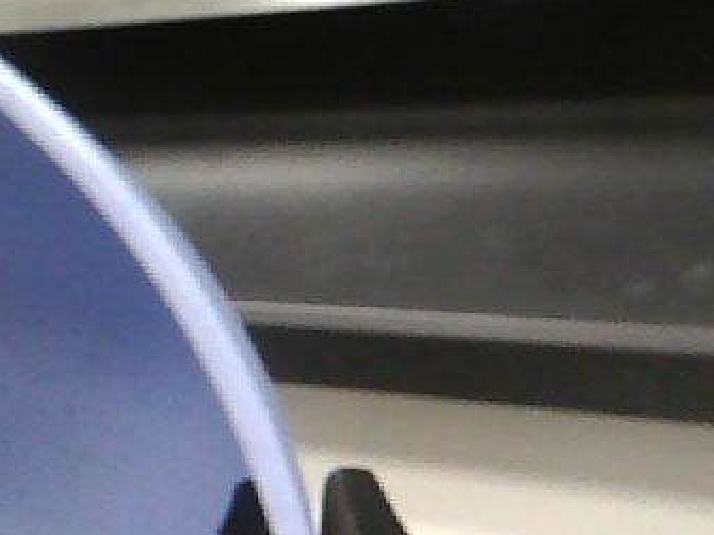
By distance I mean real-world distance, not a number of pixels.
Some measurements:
A straight line from point (380, 212) to point (653, 282) would be 4.0 inches long.
The distance from point (495, 278) to point (139, 480) is 8.8 inches.
The distance from point (648, 237) to point (689, 105) is 1.8 inches.
Point (648, 237) is at a depth of 13.5 inches.
The z-distance from the camera to point (361, 118) is 15.6 inches.
Point (689, 105) lies at roughly 13.7 inches from the camera.
Weighing point (139, 480) against point (380, 212) for camera distance, the nearer is point (139, 480).
